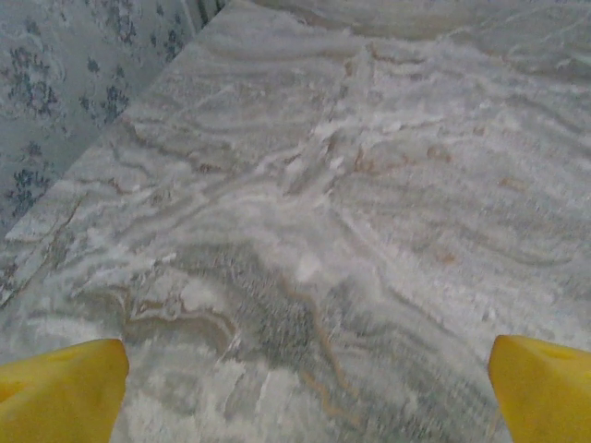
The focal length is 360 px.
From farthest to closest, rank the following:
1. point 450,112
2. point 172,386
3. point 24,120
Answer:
point 24,120 → point 450,112 → point 172,386

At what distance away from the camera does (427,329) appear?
15.3 cm

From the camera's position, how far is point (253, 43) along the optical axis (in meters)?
0.334

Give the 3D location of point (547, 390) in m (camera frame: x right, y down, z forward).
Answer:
(0.050, 0.034, 0.073)

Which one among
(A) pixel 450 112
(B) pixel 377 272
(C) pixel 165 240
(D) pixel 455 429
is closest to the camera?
(D) pixel 455 429

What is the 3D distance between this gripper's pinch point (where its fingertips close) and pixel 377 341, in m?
0.068

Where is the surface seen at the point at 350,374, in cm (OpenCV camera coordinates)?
(2.0, 6.1, 14.5)

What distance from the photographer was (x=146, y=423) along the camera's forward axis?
0.142 meters

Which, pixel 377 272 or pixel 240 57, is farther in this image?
pixel 240 57

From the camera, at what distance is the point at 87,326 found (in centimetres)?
17.1

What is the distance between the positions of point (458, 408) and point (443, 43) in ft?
0.917

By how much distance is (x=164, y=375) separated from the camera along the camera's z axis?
6.02 inches

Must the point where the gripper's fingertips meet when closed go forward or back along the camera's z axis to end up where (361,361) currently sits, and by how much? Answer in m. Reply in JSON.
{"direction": "forward", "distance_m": 0.055}

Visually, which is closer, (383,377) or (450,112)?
(383,377)

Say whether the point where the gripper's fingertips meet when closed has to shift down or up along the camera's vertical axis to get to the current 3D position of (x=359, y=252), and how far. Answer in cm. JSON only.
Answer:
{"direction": "up", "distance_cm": 2.0}

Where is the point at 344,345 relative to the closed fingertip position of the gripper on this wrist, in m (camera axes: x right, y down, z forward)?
(0.018, 0.017, 0.060)

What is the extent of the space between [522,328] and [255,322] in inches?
4.46

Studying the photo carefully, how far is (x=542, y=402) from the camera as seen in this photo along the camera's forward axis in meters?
0.074

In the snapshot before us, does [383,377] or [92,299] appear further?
[92,299]

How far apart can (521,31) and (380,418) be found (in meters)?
0.321

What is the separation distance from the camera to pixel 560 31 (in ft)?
0.951

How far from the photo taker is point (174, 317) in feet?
0.556

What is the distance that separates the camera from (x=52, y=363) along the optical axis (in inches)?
3.02

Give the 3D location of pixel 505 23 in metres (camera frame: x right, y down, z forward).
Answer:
(0.177, -0.171, 0.308)

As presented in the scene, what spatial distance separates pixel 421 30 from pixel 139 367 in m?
0.332

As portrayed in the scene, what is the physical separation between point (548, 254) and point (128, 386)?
0.197 meters

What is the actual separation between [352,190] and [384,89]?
10.5cm
